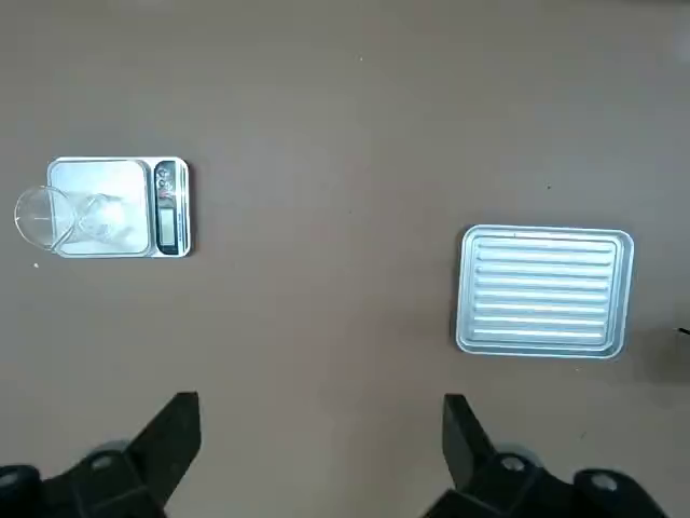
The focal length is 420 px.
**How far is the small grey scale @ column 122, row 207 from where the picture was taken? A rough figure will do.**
62cm

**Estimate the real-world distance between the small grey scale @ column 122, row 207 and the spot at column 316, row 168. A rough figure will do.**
29cm

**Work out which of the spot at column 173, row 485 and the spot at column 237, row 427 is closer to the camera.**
the spot at column 173, row 485

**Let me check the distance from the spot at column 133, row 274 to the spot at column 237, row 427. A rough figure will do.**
30cm

